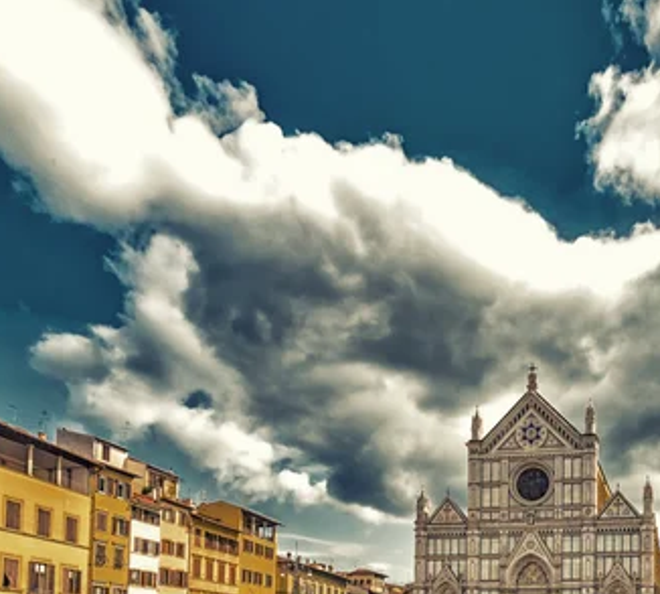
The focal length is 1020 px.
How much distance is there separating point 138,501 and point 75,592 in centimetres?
808

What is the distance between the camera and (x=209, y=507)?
7679 cm

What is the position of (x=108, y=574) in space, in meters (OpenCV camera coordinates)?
(-11.84, 14.82, 53.89)

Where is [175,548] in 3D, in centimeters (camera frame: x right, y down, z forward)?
(-964, 1563, 6280)

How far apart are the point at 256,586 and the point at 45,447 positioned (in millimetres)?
31701

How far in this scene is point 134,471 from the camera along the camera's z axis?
6293 cm

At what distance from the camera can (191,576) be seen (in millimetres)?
64834

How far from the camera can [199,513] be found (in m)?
68.9

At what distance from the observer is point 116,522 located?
55446 mm

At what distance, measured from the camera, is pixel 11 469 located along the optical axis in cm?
4682

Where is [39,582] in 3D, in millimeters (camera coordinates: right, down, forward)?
(-13667, 13437, 47558)

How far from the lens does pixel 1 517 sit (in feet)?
148

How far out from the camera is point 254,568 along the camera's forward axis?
76.6 metres

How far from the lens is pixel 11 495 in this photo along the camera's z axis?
1810 inches
